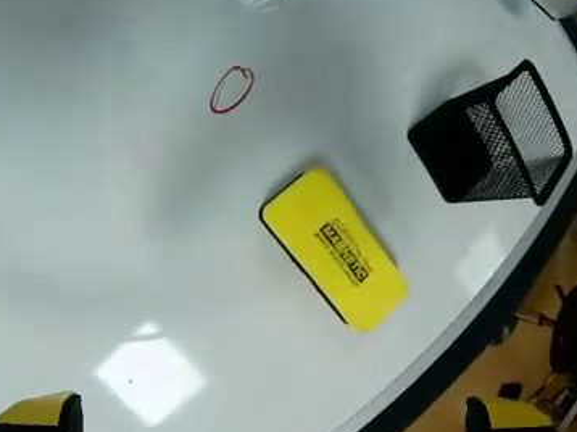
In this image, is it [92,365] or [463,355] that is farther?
[463,355]

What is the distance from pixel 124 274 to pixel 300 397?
0.517 feet

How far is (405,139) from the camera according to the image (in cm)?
25.8

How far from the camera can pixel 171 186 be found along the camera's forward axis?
0.707ft

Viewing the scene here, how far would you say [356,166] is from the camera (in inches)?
9.71

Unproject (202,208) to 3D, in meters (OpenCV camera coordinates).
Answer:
(-0.057, -0.005, 0.220)

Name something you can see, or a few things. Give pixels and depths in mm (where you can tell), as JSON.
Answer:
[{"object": "mesh cup", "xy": [492, 139]}, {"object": "eraser", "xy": [334, 249], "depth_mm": 212}]

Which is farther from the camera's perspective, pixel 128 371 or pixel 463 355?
pixel 463 355

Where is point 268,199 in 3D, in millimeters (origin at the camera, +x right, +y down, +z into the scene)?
(-14, -12, 231)

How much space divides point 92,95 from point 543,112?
1.054 feet

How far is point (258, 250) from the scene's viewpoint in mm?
228

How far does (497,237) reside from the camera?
0.28 m

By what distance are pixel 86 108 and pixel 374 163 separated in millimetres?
215

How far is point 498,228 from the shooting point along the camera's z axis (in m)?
0.28

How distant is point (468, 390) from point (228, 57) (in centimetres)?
159.2

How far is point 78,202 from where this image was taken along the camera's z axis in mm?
199

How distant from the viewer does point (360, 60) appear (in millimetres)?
251

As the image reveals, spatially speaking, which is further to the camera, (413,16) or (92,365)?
(413,16)
